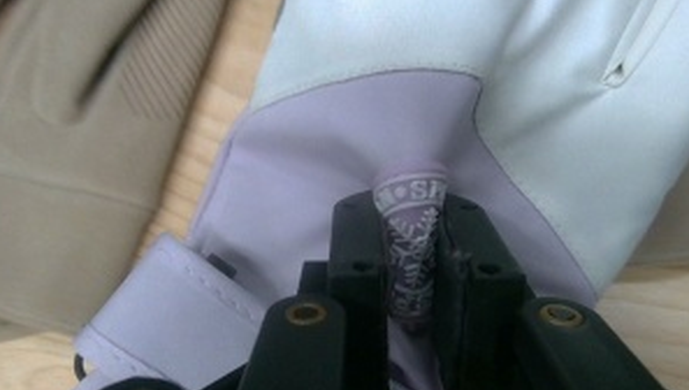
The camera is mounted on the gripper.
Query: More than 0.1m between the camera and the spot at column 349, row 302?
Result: No.
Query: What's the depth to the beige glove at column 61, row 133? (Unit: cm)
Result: 18.9cm.
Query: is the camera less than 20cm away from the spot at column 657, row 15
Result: Yes.
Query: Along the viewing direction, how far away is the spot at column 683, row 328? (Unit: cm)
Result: 13.5cm.
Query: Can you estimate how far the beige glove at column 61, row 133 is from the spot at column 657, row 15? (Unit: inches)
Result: 7.5in.
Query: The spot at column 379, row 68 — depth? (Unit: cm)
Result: 9.1cm.
